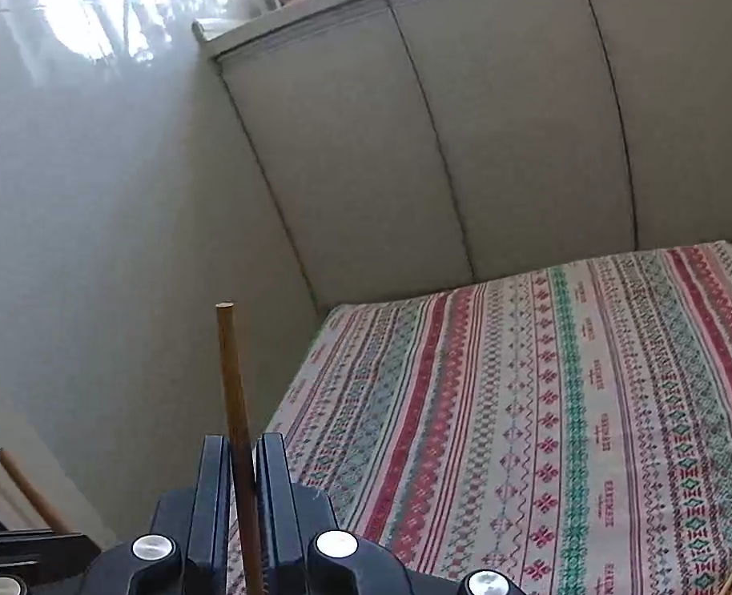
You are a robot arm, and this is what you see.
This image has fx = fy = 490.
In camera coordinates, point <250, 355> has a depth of 908 millimeters.
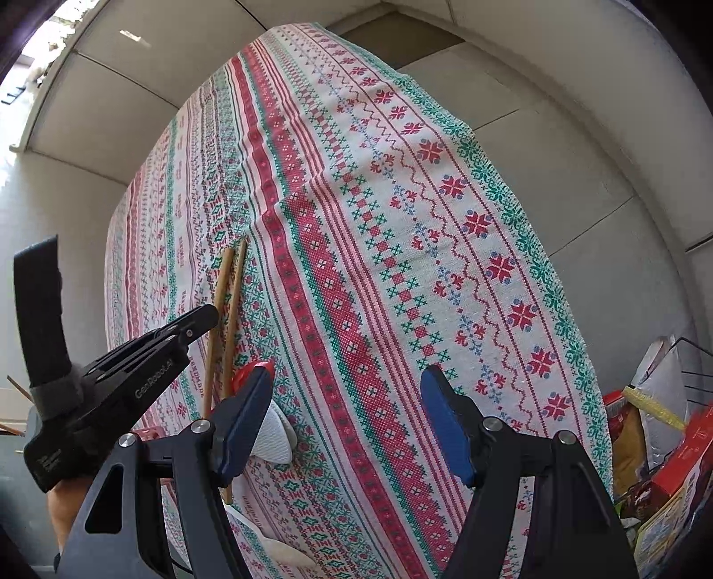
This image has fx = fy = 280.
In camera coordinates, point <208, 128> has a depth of 287 millimeters.
